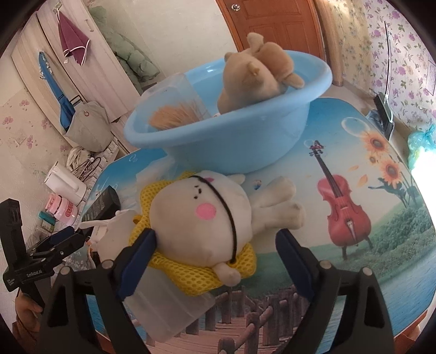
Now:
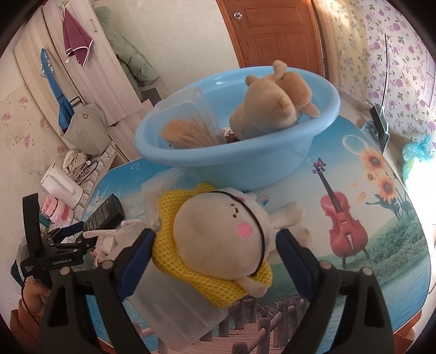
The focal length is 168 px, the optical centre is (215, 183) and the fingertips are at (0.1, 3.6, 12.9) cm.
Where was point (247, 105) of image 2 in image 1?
[224, 81]
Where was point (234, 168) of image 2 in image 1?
[218, 149]
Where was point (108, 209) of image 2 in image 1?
[104, 201]
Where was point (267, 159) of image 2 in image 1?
[251, 136]
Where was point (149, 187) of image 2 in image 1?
[142, 177]
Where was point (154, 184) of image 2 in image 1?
[148, 174]
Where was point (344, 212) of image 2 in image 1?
[344, 197]
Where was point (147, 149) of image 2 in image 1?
[134, 135]
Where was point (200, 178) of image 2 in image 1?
[189, 163]
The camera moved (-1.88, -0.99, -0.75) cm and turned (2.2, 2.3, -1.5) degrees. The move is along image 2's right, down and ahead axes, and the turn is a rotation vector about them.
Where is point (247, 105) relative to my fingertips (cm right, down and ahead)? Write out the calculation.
Match in image 1: (224, 81)
Lens distortion: large, but it mostly cancels out here
Corrected for the turn = (224, 81) rotated by (-2.2, -2.3, 1.5) degrees = (220, 90)
Parallax in x = 220 - 247 = -27 px
Pixels from centre = 220 - 215 = 5 px
Depth = (focal length * move right - pixels from centre * move ahead) / parallax = (168 * (-1.88) - 5 * (-0.75)) / (-27) = (-315.84 - (-3.75)) / (-27) = -312.09 / (-27) = 11.6 cm
Right of the camera ≈ 2.4 cm
Down from the camera ≈ -5.9 cm
Offset = (right, down, depth) - fingertips = (2.4, -5.9, 11.6) - (0.1, 3.6, 12.9) = (2.3, -9.5, -1.3) cm
Would the fingertips close on that exact spot? no
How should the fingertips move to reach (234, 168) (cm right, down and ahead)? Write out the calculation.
Match in image 1: (218, 149)
Lens distortion: small
Corrected for the turn = (218, 149) rotated by (-2.2, -2.3, 1.5) degrees = (212, 156)
Parallax in x = 212 - 234 = -22 px
Pixels from centre = 212 - 215 = -3 px
Depth = (focal length * move right - pixels from centre * move ahead) / parallax = (168 * (-1.88) - (-3) * (-0.75)) / (-22) = (-315.84 - 2.25) / (-22) = -318.09 / (-22) = 14.5 cm
Right of the camera = (x - centre x) * depth / focal length = (234 - 215) * 14.5 / 168 = 1.6 cm
Down from the camera = (y - centre y) * depth / focal length = (168 - 183) * 14.5 / 168 = -1.3 cm
Offset = (right, down, depth) - fingertips = (1.6, -1.3, 14.5) - (0.1, 3.6, 12.9) = (1.5, -4.9, 1.6) cm
Would the fingertips close on that exact spot? no
